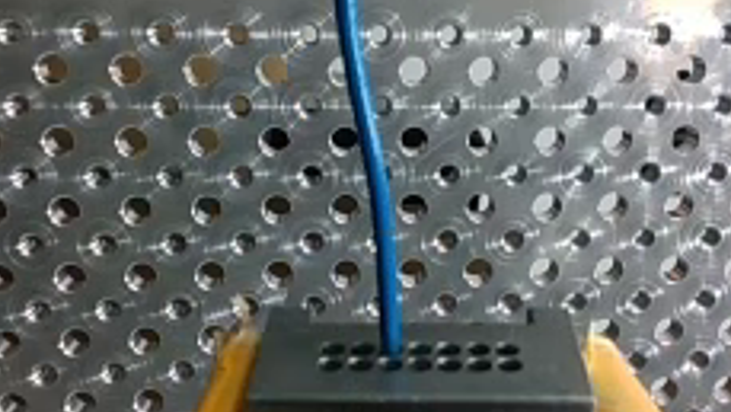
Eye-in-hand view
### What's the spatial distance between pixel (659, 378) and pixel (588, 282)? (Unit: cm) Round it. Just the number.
4

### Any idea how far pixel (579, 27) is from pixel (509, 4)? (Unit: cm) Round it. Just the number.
2

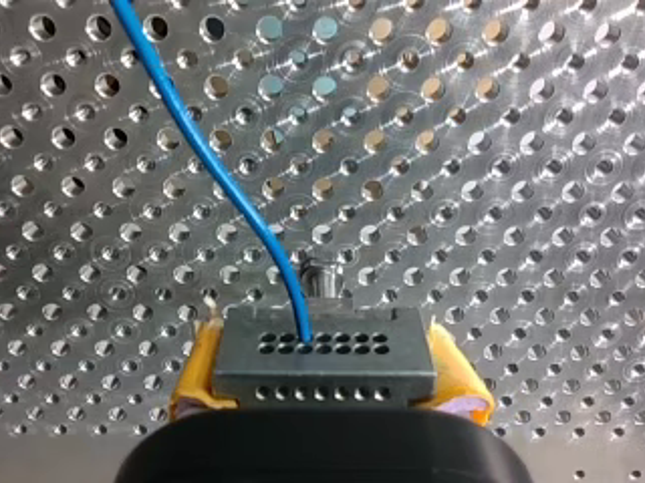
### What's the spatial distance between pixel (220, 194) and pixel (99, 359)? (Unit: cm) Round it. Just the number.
11

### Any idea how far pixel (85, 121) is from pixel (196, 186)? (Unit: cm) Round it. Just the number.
5

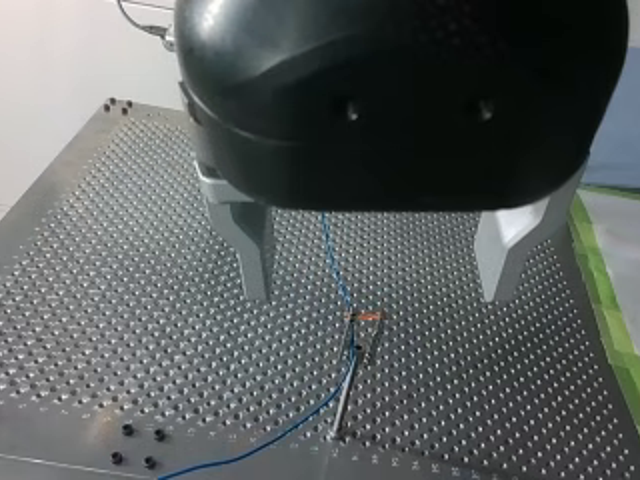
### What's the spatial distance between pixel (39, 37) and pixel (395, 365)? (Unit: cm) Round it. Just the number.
129

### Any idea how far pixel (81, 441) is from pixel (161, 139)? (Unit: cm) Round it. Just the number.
59

